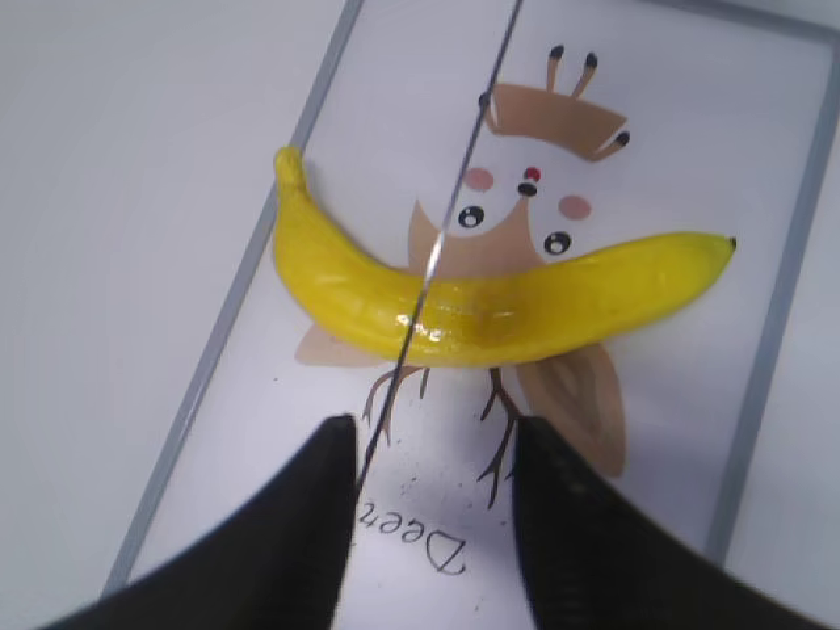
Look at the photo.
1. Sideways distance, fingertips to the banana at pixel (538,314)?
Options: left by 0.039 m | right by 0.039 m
right by 0.039 m
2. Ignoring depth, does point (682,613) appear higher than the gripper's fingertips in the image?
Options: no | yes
no
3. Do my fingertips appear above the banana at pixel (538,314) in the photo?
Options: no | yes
no
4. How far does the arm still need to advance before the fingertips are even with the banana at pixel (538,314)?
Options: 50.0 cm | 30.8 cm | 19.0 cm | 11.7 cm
11.7 cm
